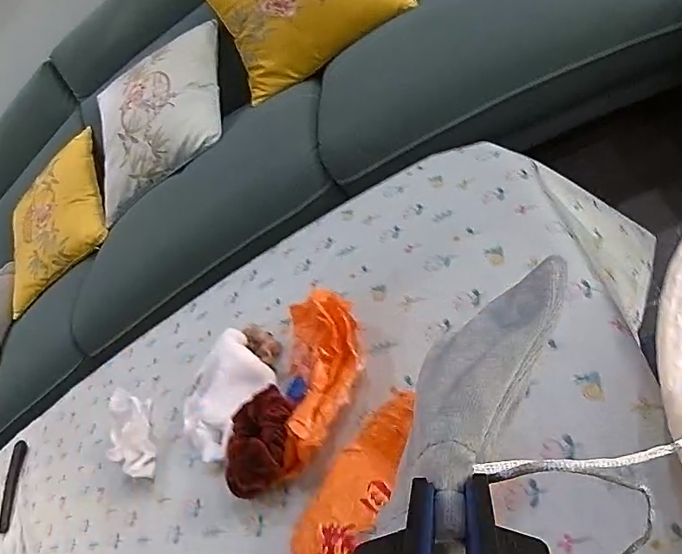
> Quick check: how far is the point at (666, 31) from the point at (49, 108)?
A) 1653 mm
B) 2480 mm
A) 1653 mm
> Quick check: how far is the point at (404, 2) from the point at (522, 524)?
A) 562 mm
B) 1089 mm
B) 1089 mm
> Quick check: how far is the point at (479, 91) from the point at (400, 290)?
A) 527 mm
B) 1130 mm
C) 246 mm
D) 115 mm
A) 527 mm
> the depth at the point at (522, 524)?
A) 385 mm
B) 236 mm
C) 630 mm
B) 236 mm
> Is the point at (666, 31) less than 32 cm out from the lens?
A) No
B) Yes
A) No
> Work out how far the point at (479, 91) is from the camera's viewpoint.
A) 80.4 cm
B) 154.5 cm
A) 80.4 cm
